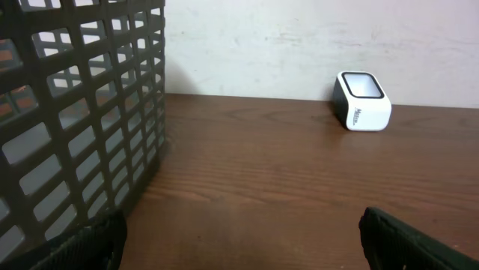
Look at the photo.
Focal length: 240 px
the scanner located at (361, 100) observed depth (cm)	46.7
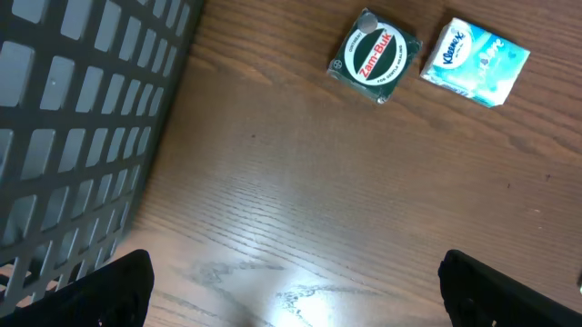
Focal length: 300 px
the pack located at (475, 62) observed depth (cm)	25.7
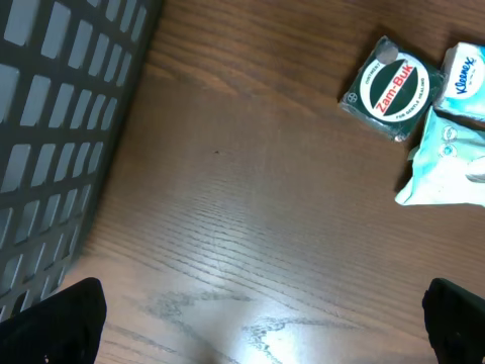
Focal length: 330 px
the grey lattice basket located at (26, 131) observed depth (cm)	16.4
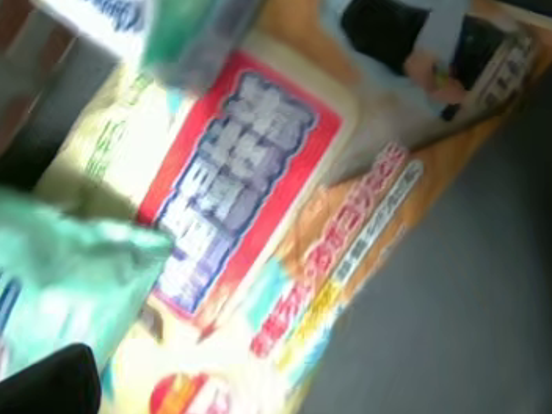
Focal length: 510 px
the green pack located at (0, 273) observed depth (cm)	15.0
